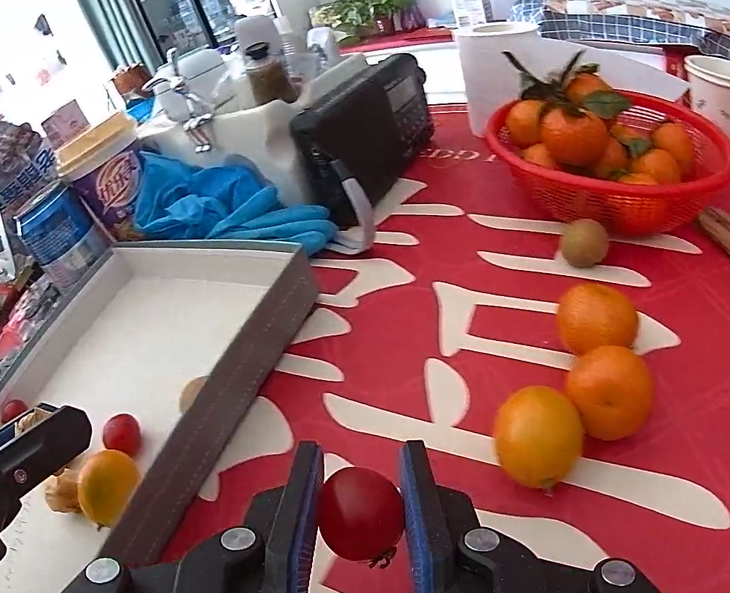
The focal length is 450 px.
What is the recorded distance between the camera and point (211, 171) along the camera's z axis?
323 millimetres

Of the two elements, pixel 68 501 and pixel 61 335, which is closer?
pixel 68 501

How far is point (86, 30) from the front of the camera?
1.78m

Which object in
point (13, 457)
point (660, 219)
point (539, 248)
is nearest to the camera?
point (13, 457)

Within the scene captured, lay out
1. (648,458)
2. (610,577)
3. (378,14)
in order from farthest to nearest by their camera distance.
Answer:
(378,14)
(648,458)
(610,577)

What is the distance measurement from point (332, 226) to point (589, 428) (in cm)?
20.6

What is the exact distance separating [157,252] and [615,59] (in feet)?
1.38

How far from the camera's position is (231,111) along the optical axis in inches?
11.63

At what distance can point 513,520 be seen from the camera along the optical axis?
143 mm

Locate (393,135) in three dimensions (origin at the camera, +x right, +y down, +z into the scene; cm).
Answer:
(2.2, -12.6, 33.4)

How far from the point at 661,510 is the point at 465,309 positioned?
13.9 cm

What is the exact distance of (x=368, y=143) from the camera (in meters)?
0.31

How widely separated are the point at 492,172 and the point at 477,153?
0.04 metres

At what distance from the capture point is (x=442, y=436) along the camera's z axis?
7.03 inches

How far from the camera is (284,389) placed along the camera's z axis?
222mm

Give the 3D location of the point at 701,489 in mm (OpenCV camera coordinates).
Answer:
(131, 70, 124)

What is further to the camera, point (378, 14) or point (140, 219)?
point (378, 14)

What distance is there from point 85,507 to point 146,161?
0.934ft

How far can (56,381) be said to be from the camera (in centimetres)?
28.2

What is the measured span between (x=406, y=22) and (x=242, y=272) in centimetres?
175.6

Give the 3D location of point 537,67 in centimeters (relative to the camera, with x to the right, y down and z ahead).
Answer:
(13.7, -18.7, 30.8)

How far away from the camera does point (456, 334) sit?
0.22 meters

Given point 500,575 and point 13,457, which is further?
point 13,457
